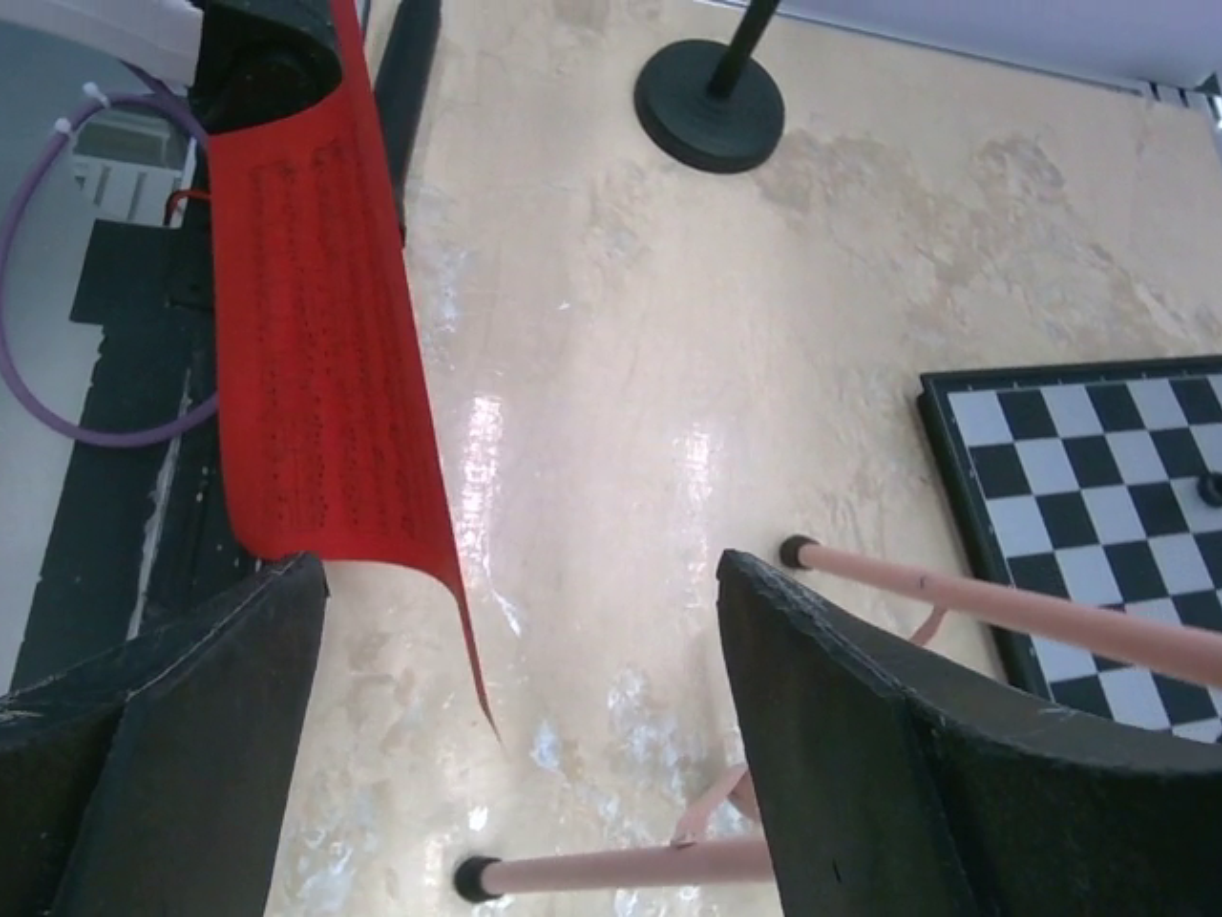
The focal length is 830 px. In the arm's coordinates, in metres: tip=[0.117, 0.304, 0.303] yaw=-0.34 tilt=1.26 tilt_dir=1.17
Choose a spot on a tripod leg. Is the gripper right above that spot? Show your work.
Tripod leg: pixel (1016, 614)
Going straight down, the gripper lands at: (401, 771)
Error right in the image ≈ 0.183 m
Error up in the image ≈ 0.032 m
Image right, in the arm's axes = (cos(yaw), sin(yaw)) = (cos(-0.34), sin(-0.34)) = (0.943, -0.333)
Image up, in the arm's axes = (-sin(yaw), cos(yaw)) = (0.333, 0.943)
Move = error right × image right + error up × image up = 0.183 × (0.943, -0.333) + 0.032 × (0.333, 0.943) = (0.183, -0.031) m
Target = tip + move = (0.117, 0.304) + (0.183, -0.031) = (0.300, 0.273) m
Distance to move = √(0.183² + (-0.031)²) = 0.186 m
Lined up (within 0.02 m)? 0.186 ≥ 0.02, so no
